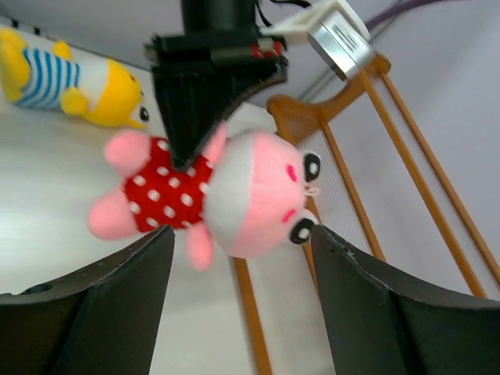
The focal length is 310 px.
From the gripper's fingertips, which is farther away: the blue-striped shirt at (55, 73) or the gripped toy at (240, 197)? -> blue-striped shirt
Which side of the frame must the yellow blue-striped toy at (94, 89) be shifted toward so it is in line with the gripper? -> right
In this photo, which way must the yellow blue-striped toy at (94, 89) travel vertically to reach the gripped toy at (240, 197): up or down? -> down
Does a forward translation of 0.19 metres leave the gripper's fingertips short of the point level with the yellow blue-striped toy at (94, 89)? Write 1 for yes and 0 for no. -> 1
